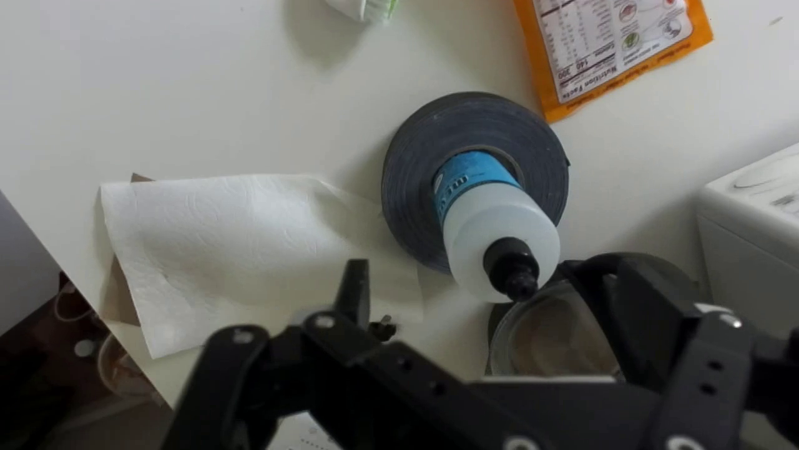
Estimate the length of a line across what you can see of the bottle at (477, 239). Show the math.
Real span: about 5.8 cm
Endpoints: (449, 264), (527, 195)
Apparent span = sqrt((527 - 449)^2 + (264 - 195)^2) = 104 px
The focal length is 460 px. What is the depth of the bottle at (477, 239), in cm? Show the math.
Distance from the camera = focal length * real span / apparent span = 460 * 5.8 / 104 = 25.7 cm
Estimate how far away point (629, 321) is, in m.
0.150
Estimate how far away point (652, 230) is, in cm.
44.0
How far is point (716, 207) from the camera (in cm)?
38.2
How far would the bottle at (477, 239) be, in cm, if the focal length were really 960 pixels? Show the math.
Distance from the camera = focal length * real span / apparent span = 960 * 5.8 / 104 = 53.5 cm
